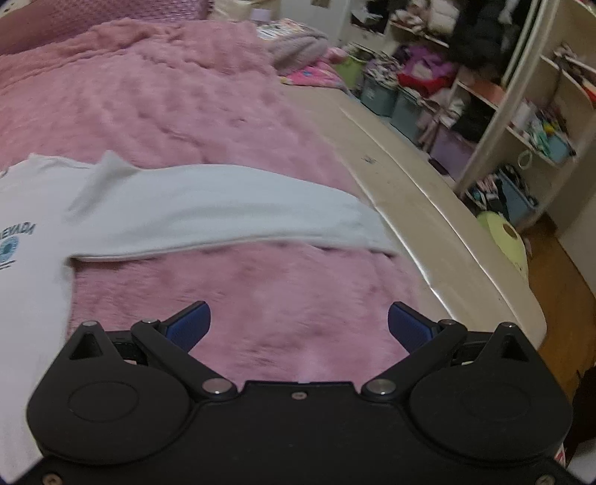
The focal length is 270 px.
Less than 20 cm between the lens and the fluffy pink plush blanket at pixel (260,291)? Answer yes or no. Answer: no
Is the spot at pixel (252,426) further away from the camera than the spot at pixel (316,64)? Answer yes or no. Answer: no
Which has more distance from the camera: the spot at pixel (457,306) or the spot at pixel (413,294)? Answer: the spot at pixel (457,306)
Distance, the spot at pixel (406,124) to the fluffy pink plush blanket at pixel (260,291)? I need it in centimeters. Answer: about 164.3 cm
